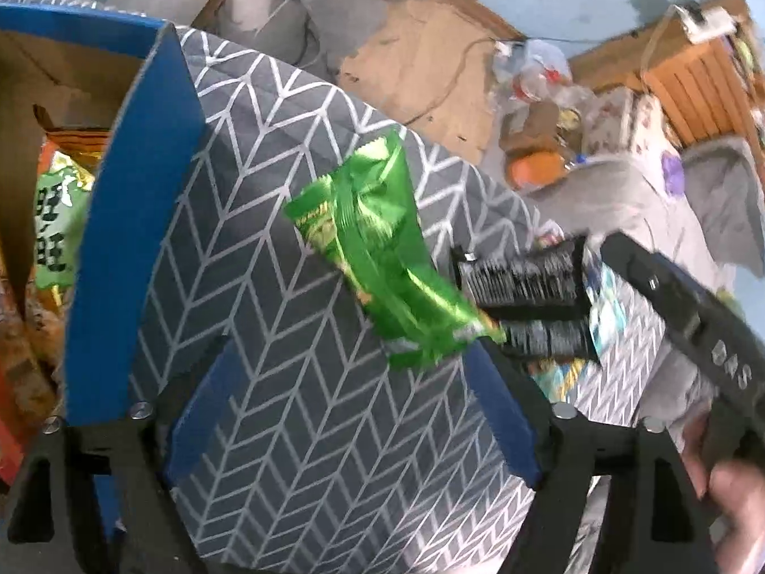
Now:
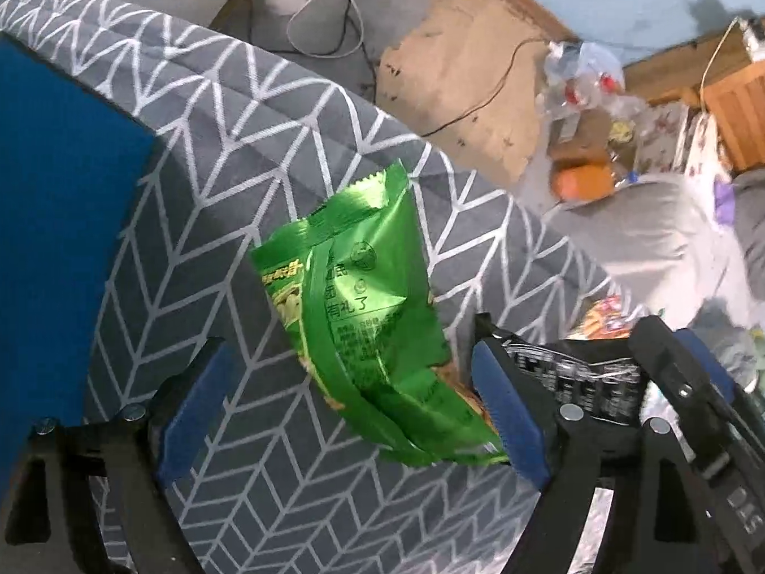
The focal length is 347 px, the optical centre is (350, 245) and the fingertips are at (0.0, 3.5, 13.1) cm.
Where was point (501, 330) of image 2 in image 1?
[470, 254]
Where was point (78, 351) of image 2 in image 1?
[133, 309]
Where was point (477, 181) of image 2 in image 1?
[441, 150]
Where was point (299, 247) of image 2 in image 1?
[326, 193]
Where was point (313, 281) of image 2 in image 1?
[342, 208]
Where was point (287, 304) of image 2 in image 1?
[323, 230]
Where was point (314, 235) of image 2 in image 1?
[336, 184]
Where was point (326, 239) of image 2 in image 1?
[346, 184]
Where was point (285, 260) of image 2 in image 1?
[315, 204]
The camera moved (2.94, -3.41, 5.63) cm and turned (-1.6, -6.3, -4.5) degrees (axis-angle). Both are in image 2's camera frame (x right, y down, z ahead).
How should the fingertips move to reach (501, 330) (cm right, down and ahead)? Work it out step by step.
In image 1: (470, 254)
Lens distortion: too large to triangulate
Depth ≈ 15.8 cm
Right of the camera ≈ 7.6 cm
Down from the camera ≈ 4.2 cm
Offset = (right, down, depth) − fingertips = (7.6, 4.2, 15.8) − (0.0, 3.5, 13.1) = (7.6, 0.7, 2.7) cm
Between the fingers? no
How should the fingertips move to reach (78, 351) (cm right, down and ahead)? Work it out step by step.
In image 1: (133, 309)
Lens distortion: too large to triangulate
Depth ≈ 12.4 cm
Right of the camera ≈ -13.2 cm
Down from the camera ≈ 5.1 cm
Offset = (right, down, depth) − fingertips = (-13.2, 5.1, 12.4) − (0.0, 3.5, 13.1) = (-13.2, 1.6, -0.7) cm
Between the fingers? no
